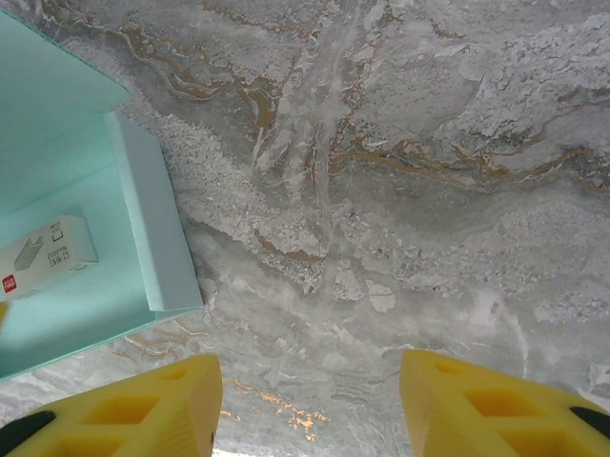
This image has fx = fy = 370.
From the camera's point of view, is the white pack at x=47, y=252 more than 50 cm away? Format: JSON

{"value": false}

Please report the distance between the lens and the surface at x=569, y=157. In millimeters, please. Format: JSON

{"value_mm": 166}

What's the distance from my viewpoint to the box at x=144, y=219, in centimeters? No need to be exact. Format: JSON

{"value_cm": 17}

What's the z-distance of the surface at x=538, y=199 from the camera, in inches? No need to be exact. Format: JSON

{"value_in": 7}

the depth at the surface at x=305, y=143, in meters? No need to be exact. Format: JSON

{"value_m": 0.20}

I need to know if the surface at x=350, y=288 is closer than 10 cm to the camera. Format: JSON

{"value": false}

